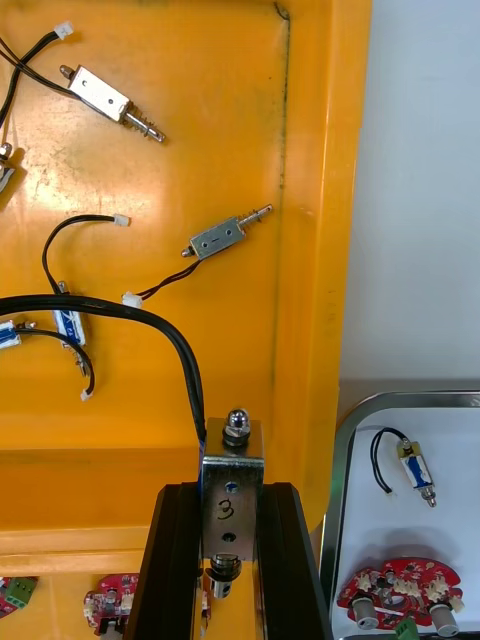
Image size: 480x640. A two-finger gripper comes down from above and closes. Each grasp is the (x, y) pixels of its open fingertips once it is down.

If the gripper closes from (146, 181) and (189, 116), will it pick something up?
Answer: No

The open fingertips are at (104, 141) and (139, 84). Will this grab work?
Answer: Yes

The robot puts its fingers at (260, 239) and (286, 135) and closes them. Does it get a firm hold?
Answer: No

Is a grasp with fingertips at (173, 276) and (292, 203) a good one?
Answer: No

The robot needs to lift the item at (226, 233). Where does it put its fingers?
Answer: [[212, 286], [234, 185]]

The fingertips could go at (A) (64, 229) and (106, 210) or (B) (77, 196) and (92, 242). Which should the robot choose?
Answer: B

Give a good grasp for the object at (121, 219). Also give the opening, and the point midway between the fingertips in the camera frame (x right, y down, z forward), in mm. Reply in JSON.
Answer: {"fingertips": [[72, 195], [90, 244]], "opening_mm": 29, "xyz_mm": [-87, -52, 229]}

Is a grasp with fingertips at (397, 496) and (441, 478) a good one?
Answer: Yes

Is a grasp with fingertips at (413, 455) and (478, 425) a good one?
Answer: No

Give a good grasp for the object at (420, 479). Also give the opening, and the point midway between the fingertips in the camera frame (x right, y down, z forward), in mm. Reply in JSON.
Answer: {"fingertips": [[389, 480], [436, 461]], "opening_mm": 37, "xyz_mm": [132, 117, 282]}

